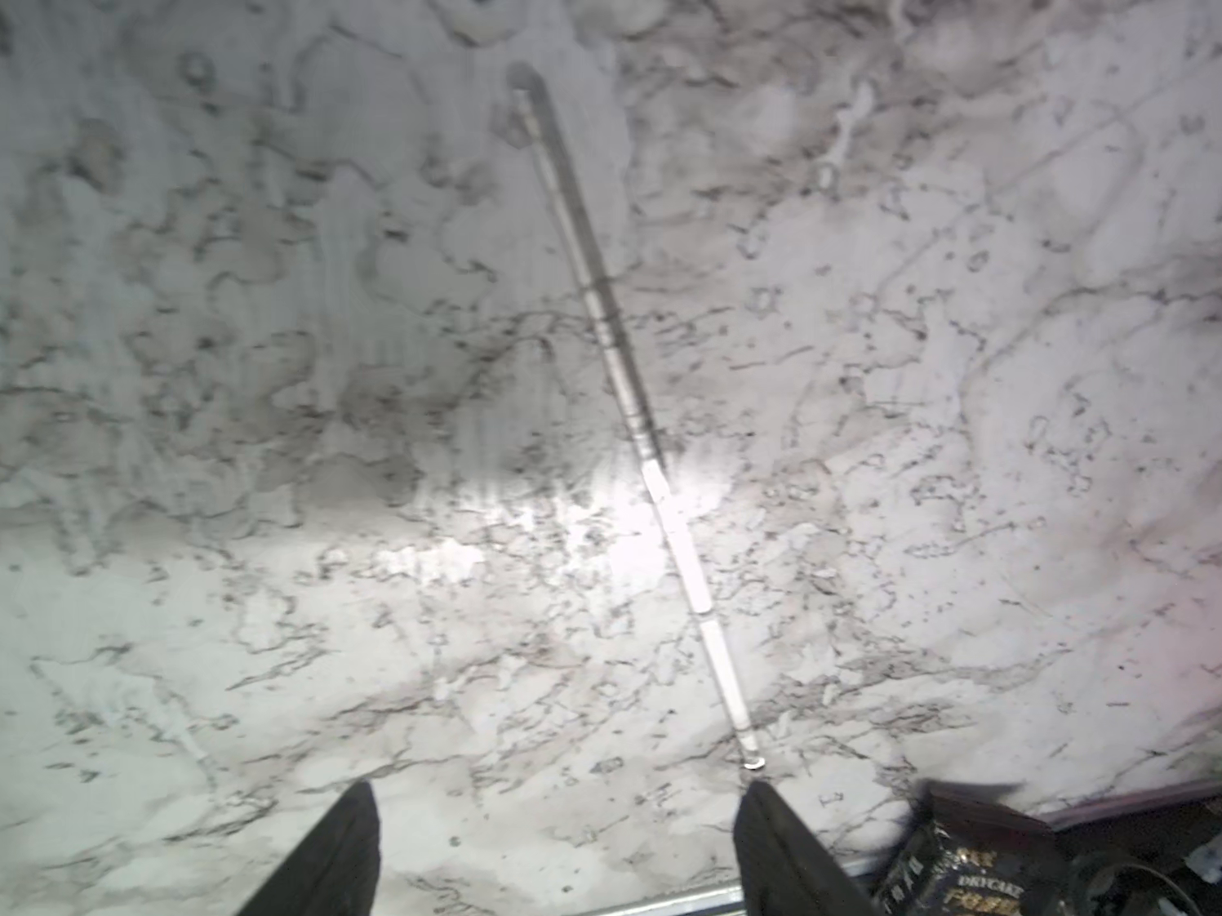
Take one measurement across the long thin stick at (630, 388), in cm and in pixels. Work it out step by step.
Physical size ≈ 20.2 cm
Opposite edges: (520, 65), (759, 767)
Size in the image = sqrt((759 - 520)^2 + (767 - 65)^2) = 742 px
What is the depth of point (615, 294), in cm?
12.4
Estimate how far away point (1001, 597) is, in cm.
18.2
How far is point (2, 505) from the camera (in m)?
0.118
